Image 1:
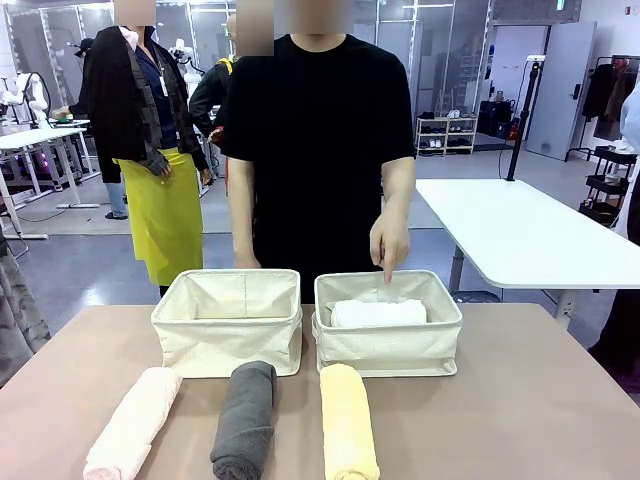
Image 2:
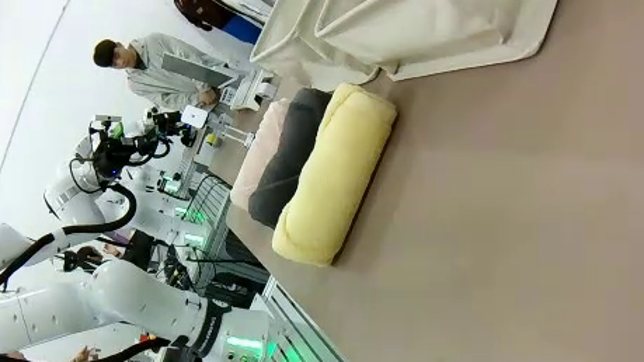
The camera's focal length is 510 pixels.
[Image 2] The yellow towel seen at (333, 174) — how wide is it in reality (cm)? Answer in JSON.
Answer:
{"estimate_cm": 7.9}
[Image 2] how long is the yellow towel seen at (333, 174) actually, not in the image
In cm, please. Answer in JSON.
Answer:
{"estimate_cm": 20.7}
